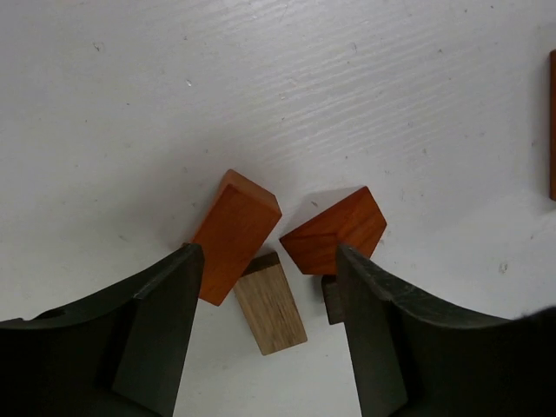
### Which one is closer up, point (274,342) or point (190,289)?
Looks like point (190,289).

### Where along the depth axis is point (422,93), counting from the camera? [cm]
Roughly 17.9 centimetres.

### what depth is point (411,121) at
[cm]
18.3 centimetres, roughly.

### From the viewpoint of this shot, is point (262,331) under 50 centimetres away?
Yes.

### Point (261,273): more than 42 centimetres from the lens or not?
No.

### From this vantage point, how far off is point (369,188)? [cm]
The camera is 19.4 centimetres from point (369,188).

